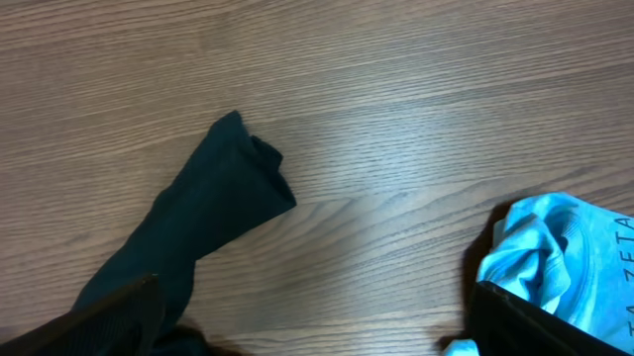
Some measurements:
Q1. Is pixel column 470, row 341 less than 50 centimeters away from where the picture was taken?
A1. yes

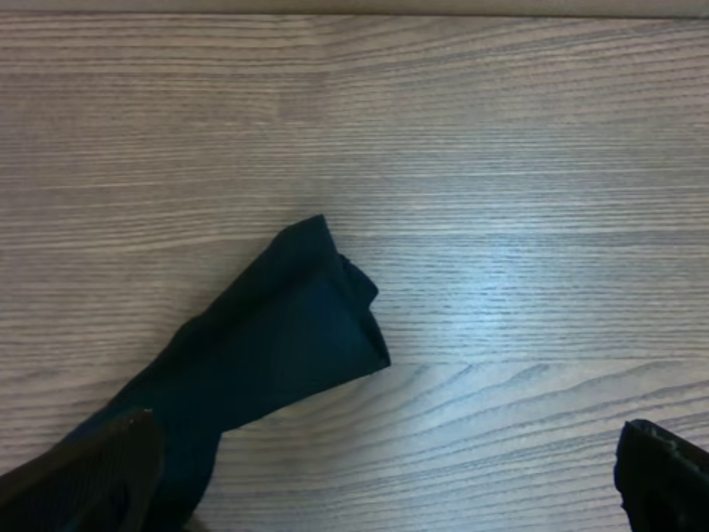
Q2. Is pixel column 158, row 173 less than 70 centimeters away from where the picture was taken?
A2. yes

